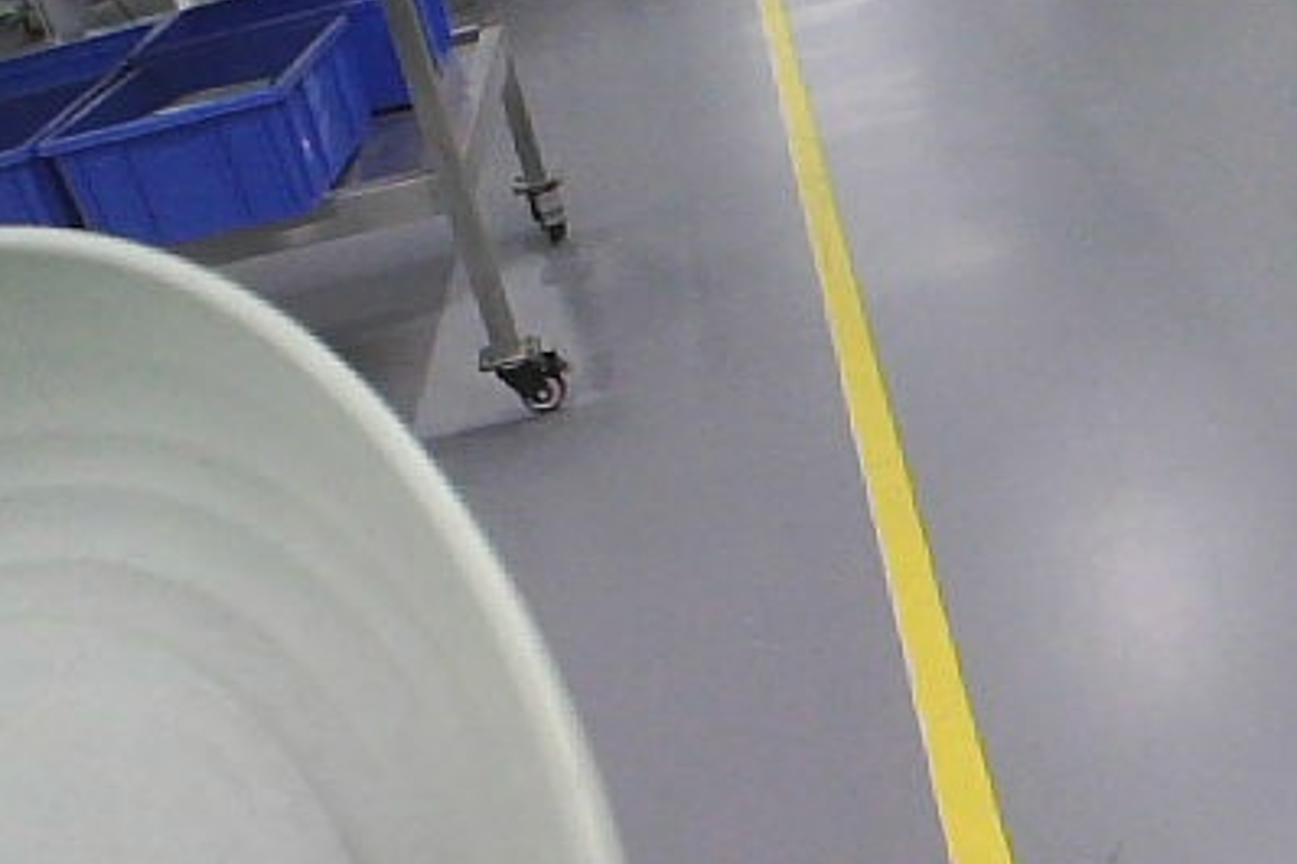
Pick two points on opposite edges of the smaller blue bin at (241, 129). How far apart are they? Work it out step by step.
Actual size ≈ 46.2 cm
Endpoints: (61, 170), (366, 101)
Apparent size = √((366 − 61)² + (170 − 101)²) = 313 px
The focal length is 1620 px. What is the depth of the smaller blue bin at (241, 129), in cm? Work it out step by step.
Depth = focal length × actual size / apparent size = 1620 × 46.2 / 313 = 239.1 cm
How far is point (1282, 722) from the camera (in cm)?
153.9
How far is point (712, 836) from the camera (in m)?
1.622
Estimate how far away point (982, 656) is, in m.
1.740
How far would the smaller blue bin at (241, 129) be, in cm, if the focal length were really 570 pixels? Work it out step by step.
Depth = focal length × actual size / apparent size = 570 × 46.2 / 313 = 84.1 cm
